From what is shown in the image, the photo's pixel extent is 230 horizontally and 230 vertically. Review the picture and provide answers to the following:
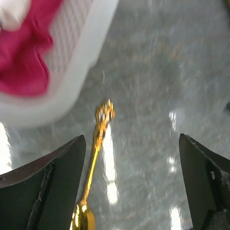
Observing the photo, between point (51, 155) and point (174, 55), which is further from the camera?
point (174, 55)

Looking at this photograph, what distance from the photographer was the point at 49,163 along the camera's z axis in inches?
3.78

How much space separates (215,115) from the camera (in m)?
0.35

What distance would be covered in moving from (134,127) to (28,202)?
0.23 meters

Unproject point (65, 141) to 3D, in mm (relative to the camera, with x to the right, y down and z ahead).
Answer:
(-59, 32, 261)

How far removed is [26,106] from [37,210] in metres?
0.18

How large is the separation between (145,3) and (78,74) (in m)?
0.14

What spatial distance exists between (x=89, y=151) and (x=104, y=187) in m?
0.06

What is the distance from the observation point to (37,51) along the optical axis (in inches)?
8.49

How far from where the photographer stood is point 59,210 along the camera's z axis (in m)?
0.10

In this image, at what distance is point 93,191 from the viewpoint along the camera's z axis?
0.28 meters

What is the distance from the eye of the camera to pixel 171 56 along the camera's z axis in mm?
302

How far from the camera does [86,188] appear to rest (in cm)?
27.4

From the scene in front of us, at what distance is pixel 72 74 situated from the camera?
251mm

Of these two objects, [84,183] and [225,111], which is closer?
[84,183]

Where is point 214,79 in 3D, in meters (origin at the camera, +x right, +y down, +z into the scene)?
(0.167, -0.059, 0.337)

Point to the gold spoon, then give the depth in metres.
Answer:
(83, 224), 0.265 metres

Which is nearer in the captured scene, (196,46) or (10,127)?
(10,127)
